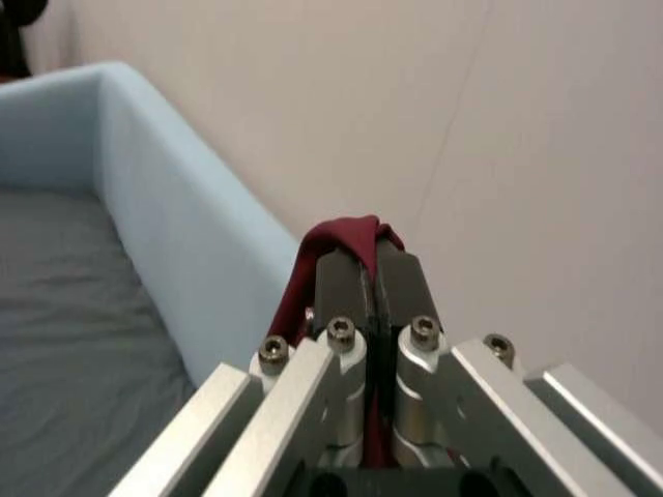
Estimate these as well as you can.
<question>What's the camera depth reading for point (146,393) (centimetres)?</question>
<answer>About 69.1 centimetres</answer>
<question>Depth check: which is nearer the camera, point (380,268) or point (50,461)?</question>
<answer>Point (380,268)</answer>
<question>How far is point (94,441) from where the picture was taken (centimetres)?</question>
<answer>About 59.0 centimetres</answer>
<question>Need the farther of point (369,236) and point (111,465) from the camera.</question>
<answer>Point (111,465)</answer>
